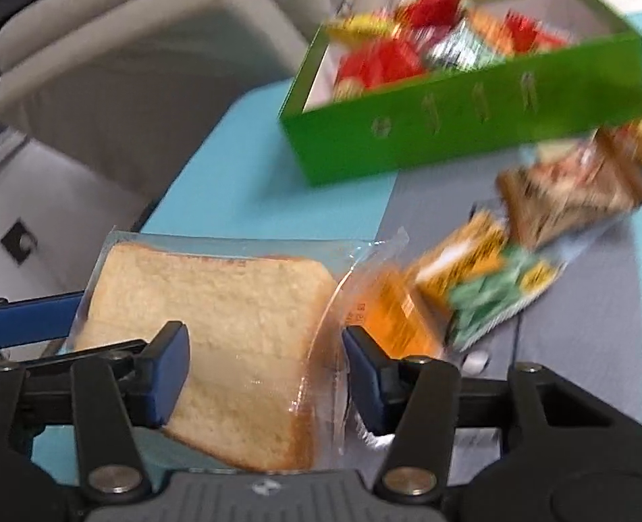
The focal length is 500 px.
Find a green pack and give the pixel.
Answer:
(500, 292)

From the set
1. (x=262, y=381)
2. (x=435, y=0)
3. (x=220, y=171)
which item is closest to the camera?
(x=262, y=381)

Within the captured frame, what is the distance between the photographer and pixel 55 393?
79mm

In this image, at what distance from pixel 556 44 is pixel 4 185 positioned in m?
1.19

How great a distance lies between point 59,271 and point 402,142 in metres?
1.12

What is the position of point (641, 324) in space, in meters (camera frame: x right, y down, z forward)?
(0.160, 0.035, 0.211)

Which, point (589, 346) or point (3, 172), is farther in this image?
point (3, 172)

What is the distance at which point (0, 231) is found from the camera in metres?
1.02

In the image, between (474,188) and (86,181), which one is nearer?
(474,188)

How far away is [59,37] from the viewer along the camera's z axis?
2.144 ft

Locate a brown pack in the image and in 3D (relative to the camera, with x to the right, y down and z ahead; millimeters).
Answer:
(568,190), at (148, -38, 269)

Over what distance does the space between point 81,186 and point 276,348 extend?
1.31 m

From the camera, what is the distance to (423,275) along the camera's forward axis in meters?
0.27

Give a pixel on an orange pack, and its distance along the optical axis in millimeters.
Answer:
(399, 311), 226 millimeters

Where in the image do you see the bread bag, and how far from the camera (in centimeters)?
(217, 311), 14.9 centimeters

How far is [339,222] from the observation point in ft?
1.18

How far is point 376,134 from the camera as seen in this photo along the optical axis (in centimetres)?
35.5

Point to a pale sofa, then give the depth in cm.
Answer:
[150,34], 54.9 cm

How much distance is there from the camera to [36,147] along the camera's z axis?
1.11 m

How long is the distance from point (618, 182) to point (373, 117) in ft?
0.57

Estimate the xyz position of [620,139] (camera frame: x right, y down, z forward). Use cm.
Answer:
(19.4, -7.2, 27.3)

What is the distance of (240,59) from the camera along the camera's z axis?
0.60 meters
